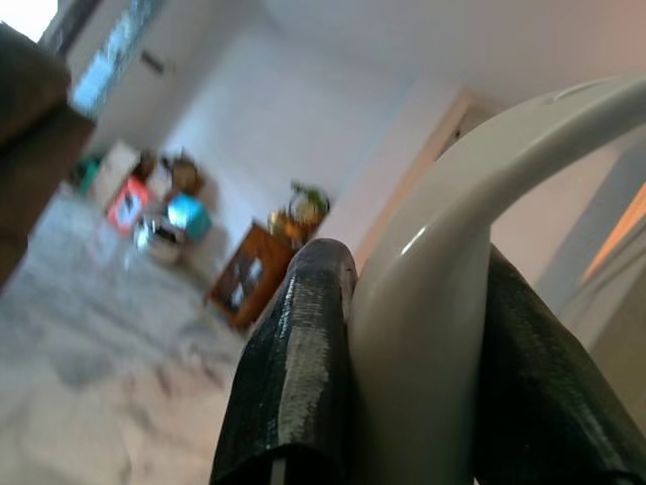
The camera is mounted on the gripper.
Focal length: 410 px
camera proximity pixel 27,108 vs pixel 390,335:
pixel 390,335
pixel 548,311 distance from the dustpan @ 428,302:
2 centimeters
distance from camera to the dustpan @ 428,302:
6 centimeters
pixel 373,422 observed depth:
6 centimeters
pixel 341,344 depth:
6 centimeters
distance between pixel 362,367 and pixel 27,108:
106 centimeters
